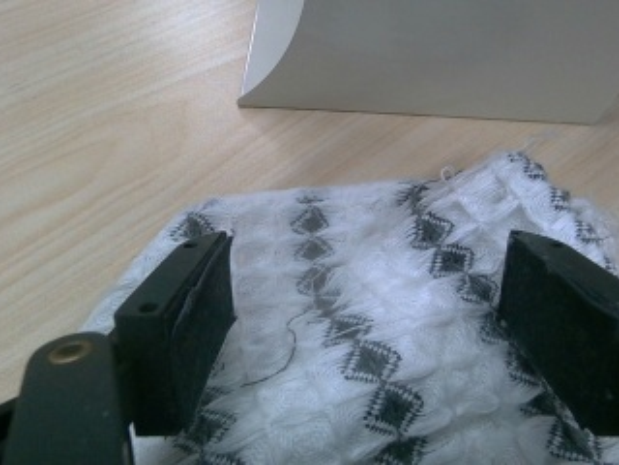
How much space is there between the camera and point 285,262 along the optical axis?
0.417 feet

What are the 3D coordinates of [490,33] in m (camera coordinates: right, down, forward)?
(0.058, -0.063, 0.132)

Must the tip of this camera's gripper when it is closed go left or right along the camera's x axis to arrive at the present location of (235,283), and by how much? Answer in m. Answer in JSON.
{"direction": "left", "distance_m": 0.033}

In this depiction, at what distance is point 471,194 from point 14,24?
0.206 m

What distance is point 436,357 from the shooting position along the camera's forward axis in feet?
0.285

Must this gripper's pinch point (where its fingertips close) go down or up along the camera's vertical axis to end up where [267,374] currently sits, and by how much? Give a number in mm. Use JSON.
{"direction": "down", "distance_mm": 21}

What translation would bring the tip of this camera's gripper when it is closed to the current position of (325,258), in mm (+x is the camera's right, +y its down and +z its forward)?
(-9, 1, 16)

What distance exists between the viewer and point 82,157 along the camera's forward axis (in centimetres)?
15.5

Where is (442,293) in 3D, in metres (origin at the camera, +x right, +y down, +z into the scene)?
(0.032, 0.015, 0.101)

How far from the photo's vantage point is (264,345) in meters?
0.092

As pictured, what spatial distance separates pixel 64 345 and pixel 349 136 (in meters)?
0.121

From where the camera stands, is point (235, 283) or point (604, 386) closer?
point (604, 386)

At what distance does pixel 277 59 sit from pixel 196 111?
4.0 centimetres

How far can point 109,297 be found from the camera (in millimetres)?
122

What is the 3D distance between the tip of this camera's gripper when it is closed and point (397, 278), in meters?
0.017

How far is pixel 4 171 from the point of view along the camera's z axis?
0.153 metres

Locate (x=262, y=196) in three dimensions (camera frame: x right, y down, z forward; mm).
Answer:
(-16, -12, 144)

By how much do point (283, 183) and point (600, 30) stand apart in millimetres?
114

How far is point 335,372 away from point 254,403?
17 mm

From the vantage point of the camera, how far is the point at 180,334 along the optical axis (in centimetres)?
7.0

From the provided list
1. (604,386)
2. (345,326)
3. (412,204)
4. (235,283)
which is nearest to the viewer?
(604,386)

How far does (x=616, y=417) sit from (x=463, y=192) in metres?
0.077

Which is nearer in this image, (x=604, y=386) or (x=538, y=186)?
(x=604, y=386)

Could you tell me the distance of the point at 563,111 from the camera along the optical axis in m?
0.158

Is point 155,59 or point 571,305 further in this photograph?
point 155,59

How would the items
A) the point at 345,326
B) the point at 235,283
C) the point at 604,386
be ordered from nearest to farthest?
the point at 604,386 → the point at 345,326 → the point at 235,283

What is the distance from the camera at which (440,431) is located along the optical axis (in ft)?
0.268
